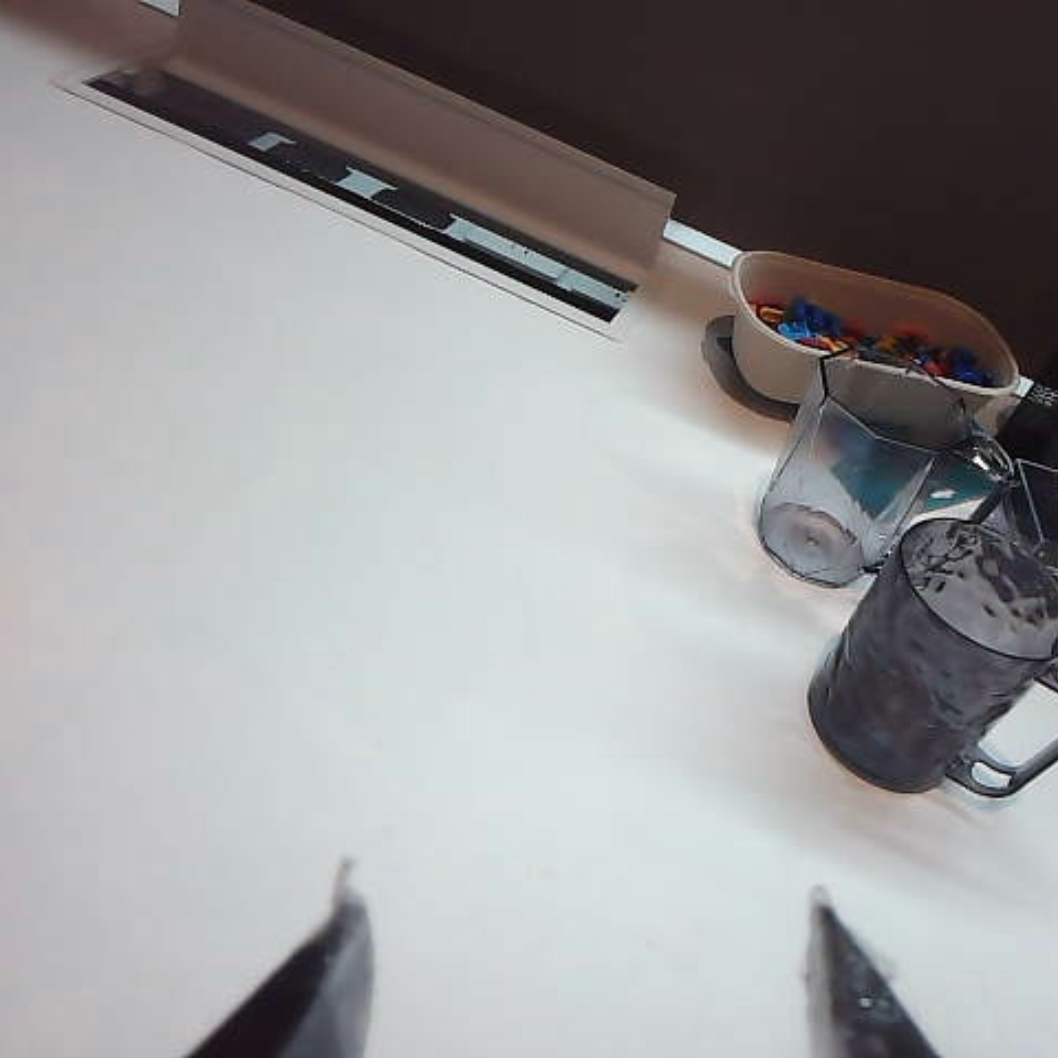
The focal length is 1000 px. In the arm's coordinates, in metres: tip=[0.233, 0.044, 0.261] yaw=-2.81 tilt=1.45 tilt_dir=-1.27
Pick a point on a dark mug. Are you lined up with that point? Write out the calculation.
Dark mug: at (979, 596)
Where the gripper would land if lowered vertically: below the image
Gap right in the image ≈ 0.196 m
Gap up in the image ≈ 0.280 m
Image right, in the arm's axes = (cos(yaw), sin(yaw)) = (cos(-2.81), sin(-2.81)) = (-0.946, -0.326)
Image up, in the arm's axes = (-sin(yaw), cos(yaw)) = (0.326, -0.946)
Move = gap right * image right + gap up * image up = 0.196 * (-0.946, -0.326) + 0.280 * (0.326, -0.946) = (-0.094, -0.329) m
Goal = tip + move = (0.233, 0.044) + (-0.094, -0.329) = (0.139, -0.285) m
Distance to move = sqrt((-0.094)^2 + (-0.329)^2) = 0.342 m
Lined up (within 0.02 m)? 0.342 >= 0.02, so no
